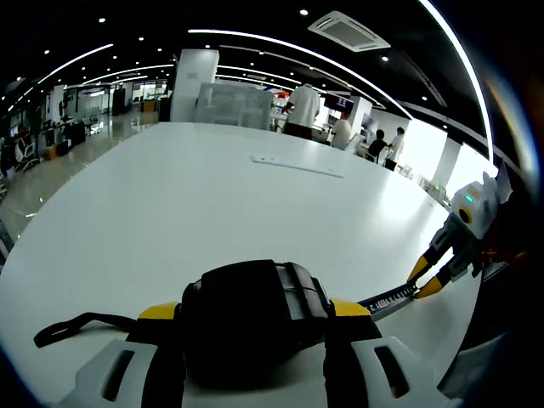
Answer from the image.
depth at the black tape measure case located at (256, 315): 63 millimetres
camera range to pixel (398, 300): 159 millimetres
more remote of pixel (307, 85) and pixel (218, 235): Pixel (307, 85)
